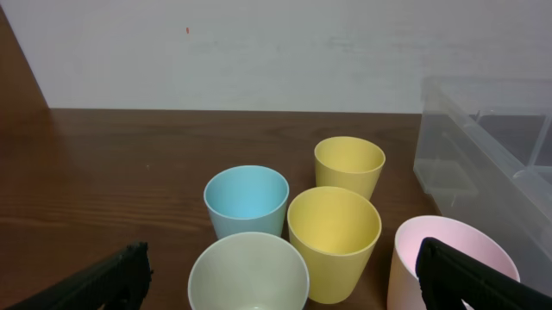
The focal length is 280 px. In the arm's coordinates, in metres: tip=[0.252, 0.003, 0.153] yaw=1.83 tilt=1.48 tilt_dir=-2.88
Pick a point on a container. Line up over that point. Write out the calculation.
Container: at (484, 159)
Where the gripper would land: below the picture
Offset right in the picture ≈ 0.168 m
Offset up in the picture ≈ 0.128 m
Picture right, in the arm's axes = (cos(yaw), sin(yaw)) = (cos(1.83), sin(1.83)) = (-0.256, 0.967)
Picture up, in the arm's axes = (-sin(yaw), cos(yaw)) = (-0.967, -0.256)
Move = offset right · picture right + offset up · picture up = 0.168 · (-0.256, 0.967) + 0.128 · (-0.967, -0.256) = (-0.167, 0.130) m
Goal = tip + move = (0.252, 0.003) + (-0.167, 0.130) = (0.085, 0.133) m
Length of the move = √((-0.167)² + 0.130²) = 0.212 m
Lined up to begin with (within 0.02 m)? 0.212 ≥ 0.02, so no
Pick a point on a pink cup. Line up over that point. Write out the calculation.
Pink cup: at (457, 233)
Where the gripper would land: below the picture
Offset right in the picture ≈ 0.146 m
Offset up in the picture ≈ 0.094 m
Picture right, in the arm's axes = (cos(yaw), sin(yaw)) = (cos(1.83), sin(1.83)) = (-0.256, 0.967)
Picture up, in the arm's axes = (-sin(yaw), cos(yaw)) = (-0.967, -0.256)
Move = offset right · picture right + offset up · picture up = 0.146 · (-0.256, 0.967) + 0.094 · (-0.967, -0.256) = (-0.128, 0.117) m
Goal = tip + move = (0.252, 0.003) + (-0.128, 0.117) = (0.124, 0.120) m
Length of the move = √((-0.128)² + 0.117²) = 0.173 m
Lined up to begin with (within 0.02 m)? 0.173 ≥ 0.02, so no
